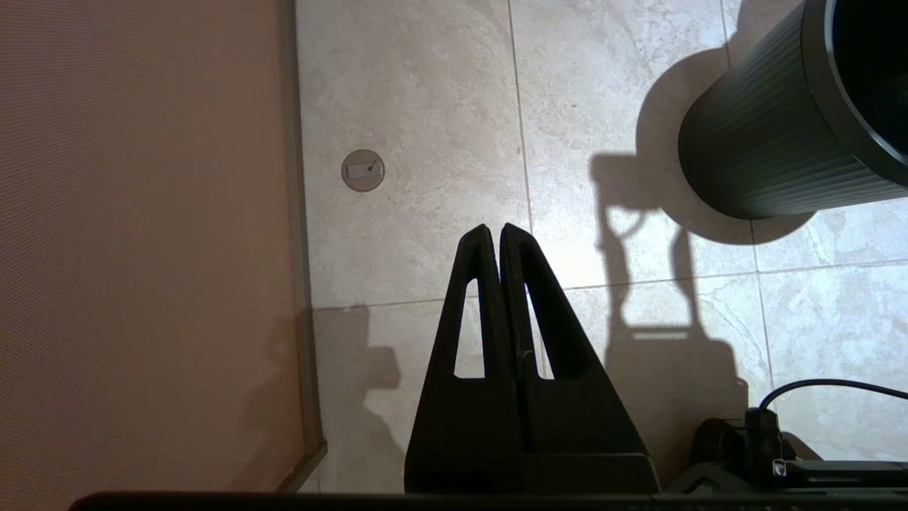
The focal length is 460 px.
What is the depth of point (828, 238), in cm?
63.7
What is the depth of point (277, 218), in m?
0.535
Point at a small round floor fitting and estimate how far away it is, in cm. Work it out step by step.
Location: (364, 171)
Edge pixels: (341, 170), (385, 170)
Size in the image = 385 - 341 = 44 px
Real size: about 6.0 cm
Depth = focal length * real size / size in the image = 460 * 6.0 / 44 = 62.7 cm
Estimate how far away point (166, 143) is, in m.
0.342
